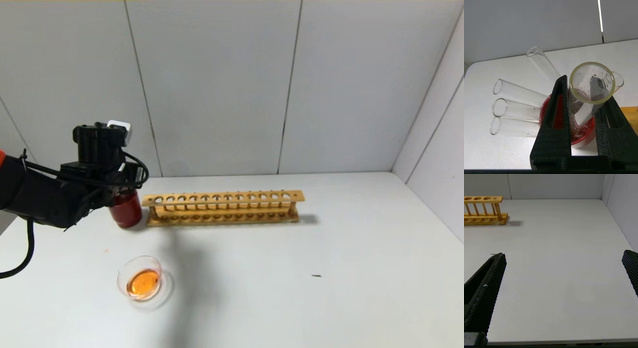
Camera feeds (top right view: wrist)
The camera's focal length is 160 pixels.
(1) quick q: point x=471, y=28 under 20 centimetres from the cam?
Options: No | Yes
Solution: No
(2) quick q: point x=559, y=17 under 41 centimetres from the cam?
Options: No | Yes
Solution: Yes
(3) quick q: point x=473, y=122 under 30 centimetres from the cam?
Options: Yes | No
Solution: No
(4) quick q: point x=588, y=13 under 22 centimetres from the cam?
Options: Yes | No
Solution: No
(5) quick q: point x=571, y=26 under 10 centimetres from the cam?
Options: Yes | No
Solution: No
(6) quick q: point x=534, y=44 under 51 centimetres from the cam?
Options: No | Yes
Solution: Yes
